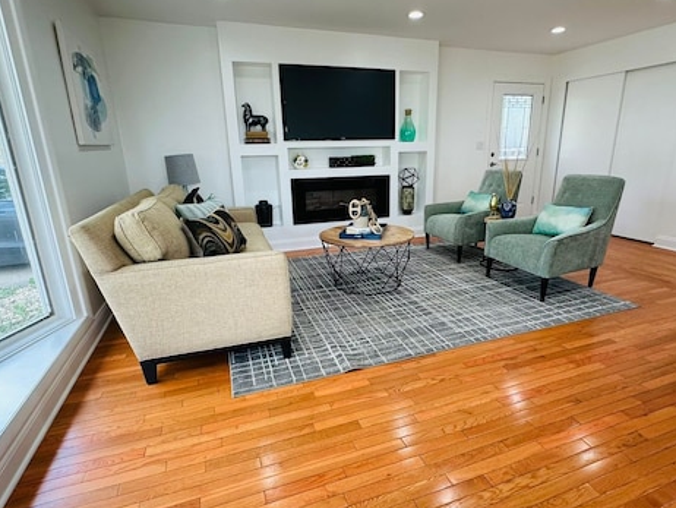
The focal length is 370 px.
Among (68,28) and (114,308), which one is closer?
(114,308)

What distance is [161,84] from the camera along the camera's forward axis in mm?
4142

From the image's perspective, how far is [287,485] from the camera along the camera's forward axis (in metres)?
1.36

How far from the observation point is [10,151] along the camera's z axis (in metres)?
2.08

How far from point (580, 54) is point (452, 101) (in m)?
1.81

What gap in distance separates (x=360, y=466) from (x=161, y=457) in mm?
808

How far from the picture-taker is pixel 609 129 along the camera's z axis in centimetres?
473

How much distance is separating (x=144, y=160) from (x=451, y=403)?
13.4 ft

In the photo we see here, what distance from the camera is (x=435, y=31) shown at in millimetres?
4240

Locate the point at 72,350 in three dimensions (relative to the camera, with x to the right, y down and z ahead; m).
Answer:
(-1.47, 0.54, 2.14)

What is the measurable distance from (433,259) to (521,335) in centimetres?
165

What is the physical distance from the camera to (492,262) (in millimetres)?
3584

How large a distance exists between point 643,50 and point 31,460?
6311 mm

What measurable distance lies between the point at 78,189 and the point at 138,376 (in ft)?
4.39

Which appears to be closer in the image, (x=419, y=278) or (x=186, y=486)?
(x=186, y=486)

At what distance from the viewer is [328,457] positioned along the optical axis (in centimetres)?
147

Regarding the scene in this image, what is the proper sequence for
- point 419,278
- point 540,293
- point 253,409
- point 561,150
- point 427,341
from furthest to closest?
1. point 561,150
2. point 419,278
3. point 540,293
4. point 427,341
5. point 253,409

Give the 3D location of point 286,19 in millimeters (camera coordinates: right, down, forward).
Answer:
(-513, -2383, 3872)

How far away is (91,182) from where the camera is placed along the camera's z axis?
9.37ft

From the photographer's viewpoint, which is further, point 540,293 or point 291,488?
point 540,293

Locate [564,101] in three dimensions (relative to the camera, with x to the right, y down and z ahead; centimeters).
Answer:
(331, -221, 528)

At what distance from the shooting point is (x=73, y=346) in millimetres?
2173

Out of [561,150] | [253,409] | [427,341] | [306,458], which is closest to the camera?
[306,458]
